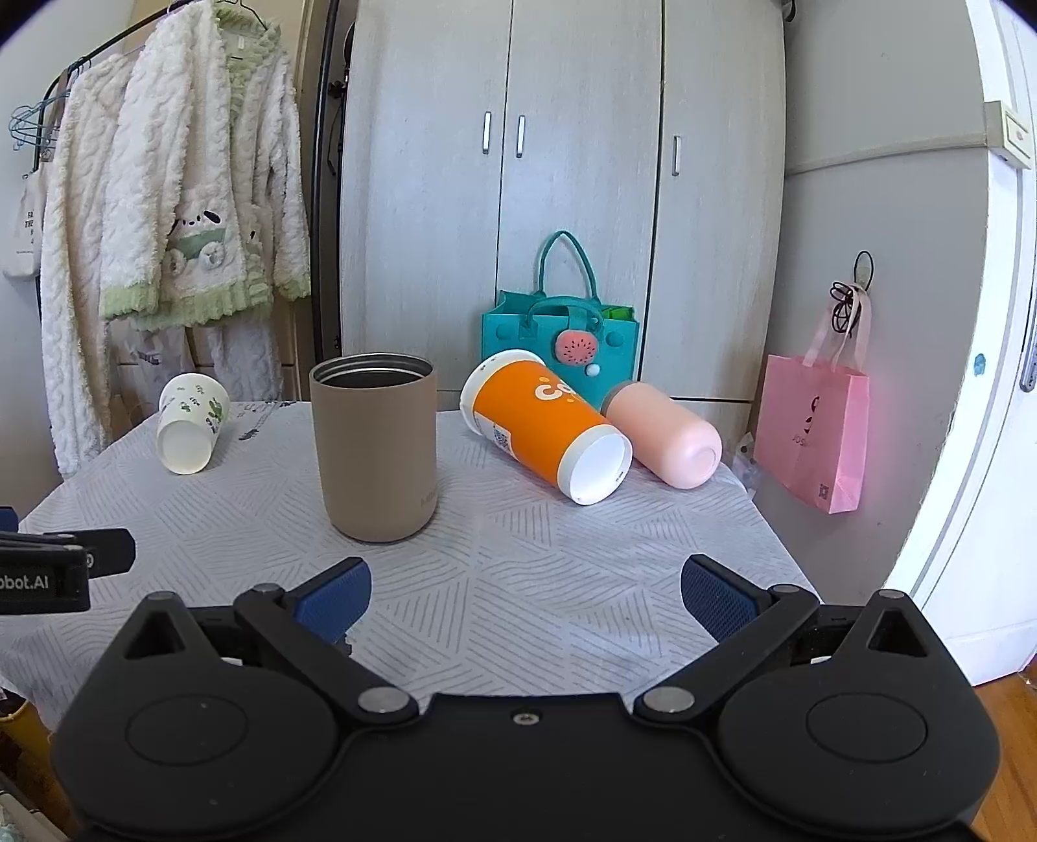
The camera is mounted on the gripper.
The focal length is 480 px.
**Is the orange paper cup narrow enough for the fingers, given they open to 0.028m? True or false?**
false

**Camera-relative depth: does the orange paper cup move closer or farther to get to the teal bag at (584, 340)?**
farther

